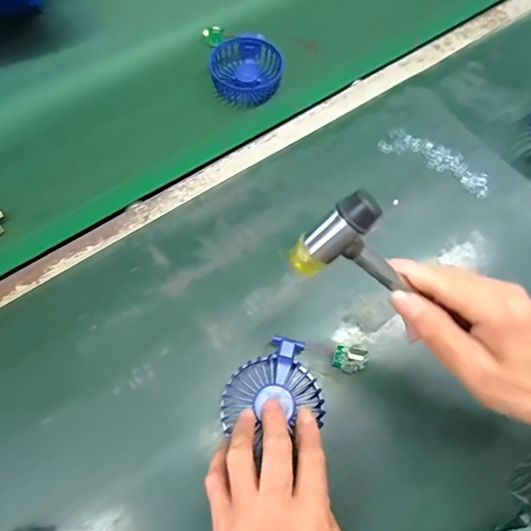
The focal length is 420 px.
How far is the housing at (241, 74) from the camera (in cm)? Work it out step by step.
Edges: (209, 70), (283, 70)
Real span ≈ 9.4 cm
Apparent span = 283 − 209 = 74 px
Depth = focal length × real span / apparent span = 420 × 9.4 / 74 = 53.4 cm
